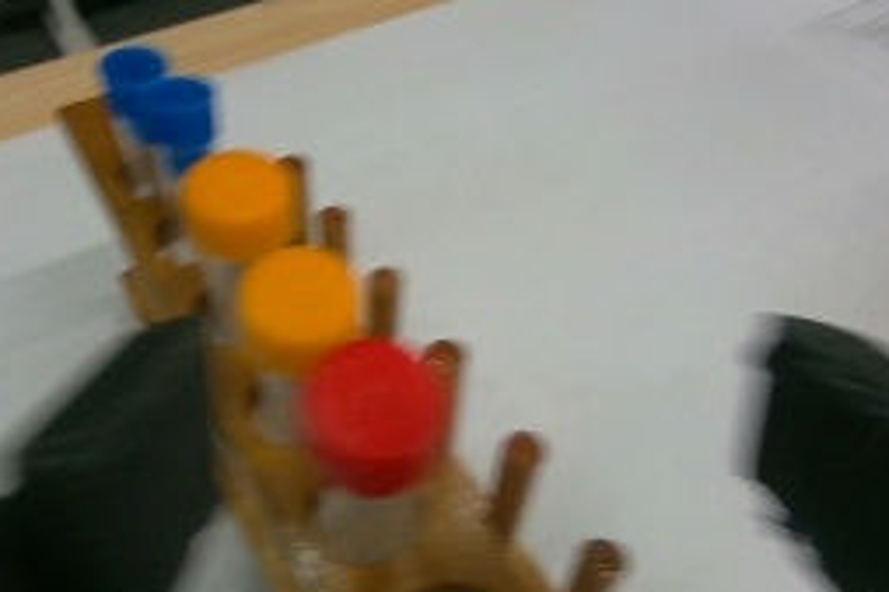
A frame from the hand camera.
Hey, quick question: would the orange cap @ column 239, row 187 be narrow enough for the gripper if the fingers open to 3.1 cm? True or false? True
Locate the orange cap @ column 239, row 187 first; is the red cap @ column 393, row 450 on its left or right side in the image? right
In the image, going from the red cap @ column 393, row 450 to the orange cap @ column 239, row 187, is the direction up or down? up
